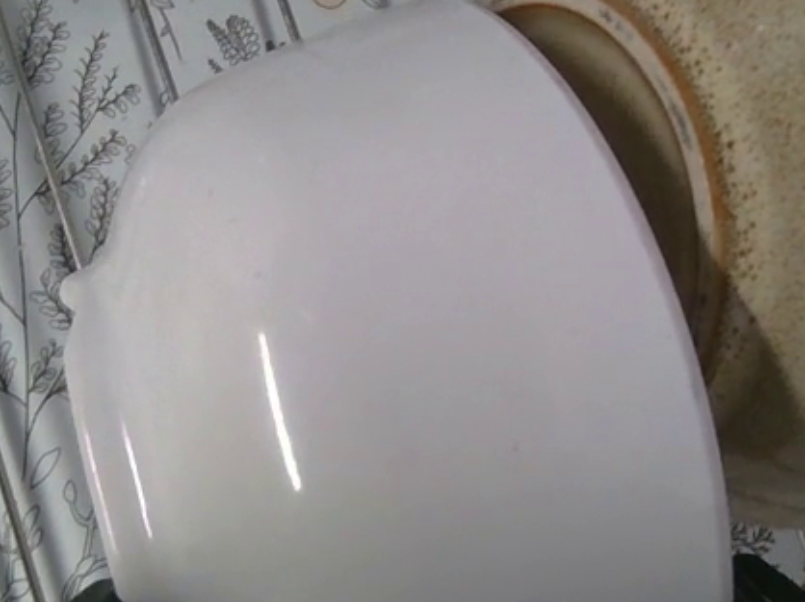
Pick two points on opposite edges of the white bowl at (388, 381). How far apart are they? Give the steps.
Physical span ≈ 6.0 cm
Opposite edges: (92, 492), (689, 347)
Span in pixels = sqrt((689 - 92)^2 + (492 - 347)^2) = 614 px
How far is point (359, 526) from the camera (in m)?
0.073
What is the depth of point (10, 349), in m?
0.204
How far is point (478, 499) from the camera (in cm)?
7.2
